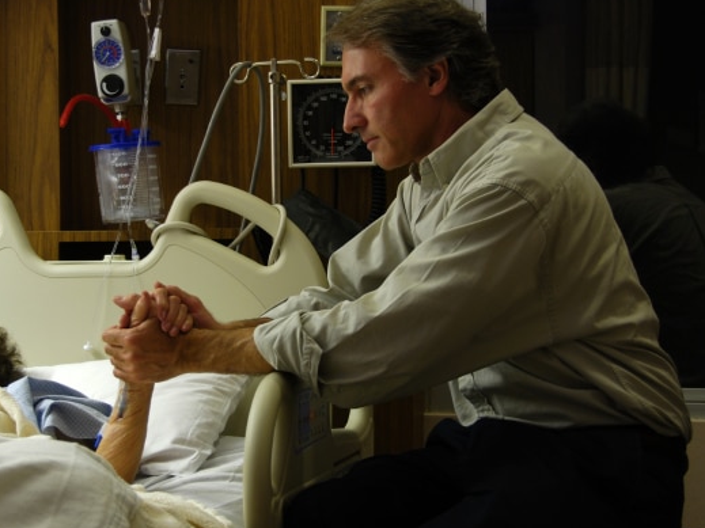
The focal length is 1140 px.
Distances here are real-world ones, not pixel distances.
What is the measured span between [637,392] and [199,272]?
46.2 inches

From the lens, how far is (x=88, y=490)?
1.35m

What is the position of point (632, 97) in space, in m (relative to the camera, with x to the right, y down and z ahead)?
(0.78, -0.47, 3.24)

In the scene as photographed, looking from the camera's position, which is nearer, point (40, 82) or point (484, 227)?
point (484, 227)

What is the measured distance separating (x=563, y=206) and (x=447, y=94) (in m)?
0.33

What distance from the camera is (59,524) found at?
1312 millimetres

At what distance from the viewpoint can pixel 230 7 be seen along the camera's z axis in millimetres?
3351

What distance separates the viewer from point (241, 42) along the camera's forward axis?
9.87ft

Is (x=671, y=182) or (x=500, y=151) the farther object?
(x=671, y=182)

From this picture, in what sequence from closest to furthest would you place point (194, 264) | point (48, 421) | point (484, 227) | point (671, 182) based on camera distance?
point (484, 227) → point (48, 421) → point (194, 264) → point (671, 182)

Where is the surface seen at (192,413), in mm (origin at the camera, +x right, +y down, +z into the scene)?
(-319, 298, 2250)

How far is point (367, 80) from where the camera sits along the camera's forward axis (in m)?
1.98

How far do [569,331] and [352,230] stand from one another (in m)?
1.14

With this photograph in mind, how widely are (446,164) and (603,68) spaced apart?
1.46m

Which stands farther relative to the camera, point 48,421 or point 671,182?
point 671,182

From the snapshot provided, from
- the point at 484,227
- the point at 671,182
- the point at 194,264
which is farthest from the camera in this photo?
the point at 671,182

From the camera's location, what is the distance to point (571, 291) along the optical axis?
1783 mm

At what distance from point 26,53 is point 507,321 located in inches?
80.3

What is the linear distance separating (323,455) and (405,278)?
1.83 ft

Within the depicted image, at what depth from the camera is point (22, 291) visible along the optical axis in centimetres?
265

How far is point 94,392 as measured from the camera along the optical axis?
239 cm

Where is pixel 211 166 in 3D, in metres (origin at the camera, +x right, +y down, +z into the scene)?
(-0.41, -0.29, 3.32)

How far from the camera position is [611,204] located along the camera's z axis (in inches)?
124
